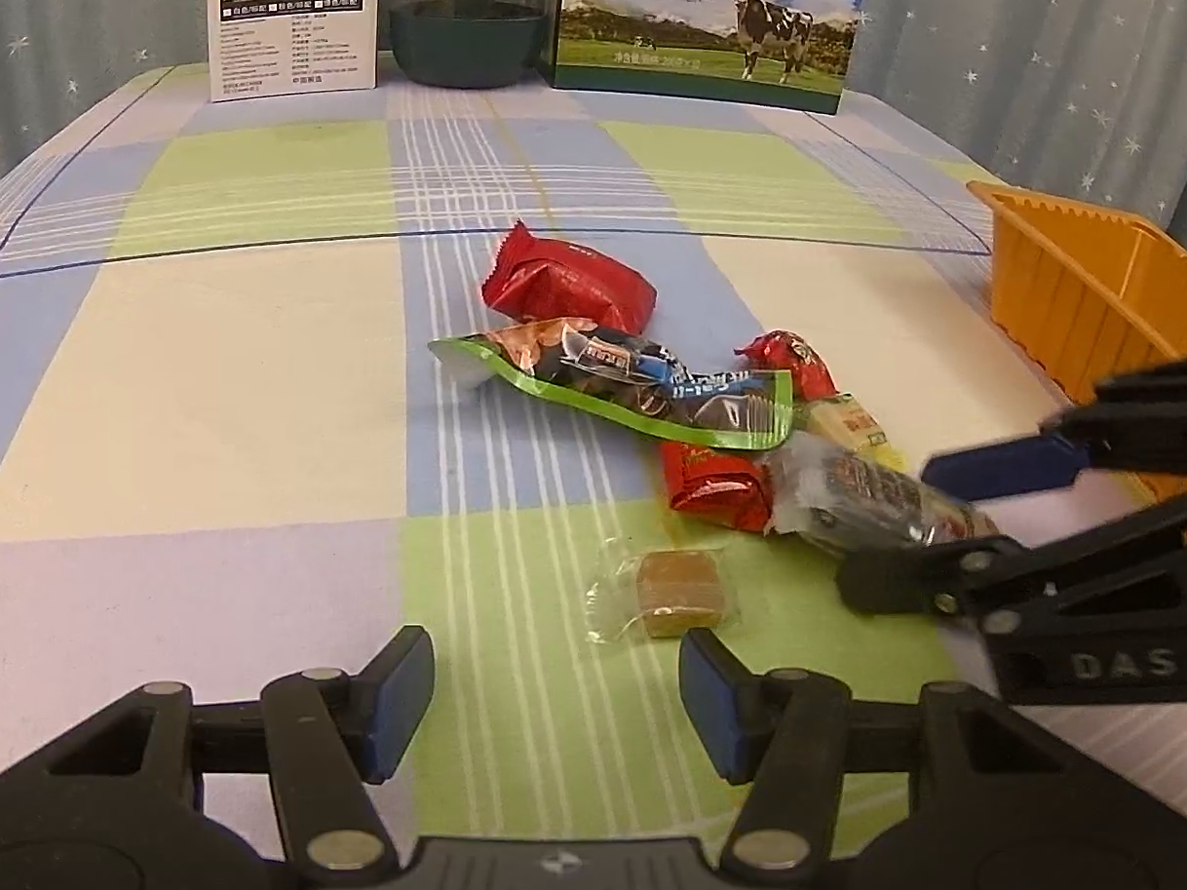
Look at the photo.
Question: the spot where the small red candy located at (x=715, y=487) is: what camera-relative move (left/right, up/down, forward/back) gets the big red packet located at (x=569, y=288) there?
Answer: right 1.6 inches, down 2.7 inches and back 2.1 inches

Question: To place the orange tray located at (x=1095, y=307) at the dark jar, which direction across the image would it travel, left or right?
Answer: left

Question: Tell me the move, in the camera's own directions (left/right, up/down, forward/back), that brings the green packet located at (x=637, y=385) to where the big red packet located at (x=569, y=288) is.
Answer: left 0.8 inches, up 1.5 inches and forward 1.4 inches

Question: Which way does the dark jar have to go in the picture to reach the green packet located at (x=637, y=385)? Up or down?
Answer: down

Question: Can you tell whether the dark jar is farther from the camera or closer to it than the big red packet located at (x=569, y=288)?
Answer: farther

Question: Would getting the orange tray located at (x=1095, y=307) to the dark jar involve moving it closer to the camera or farther from the camera?
Answer: farther

Question: Which direction on screen, down or up, brings the orange tray located at (x=1095, y=307) to the small red candy?
Answer: down

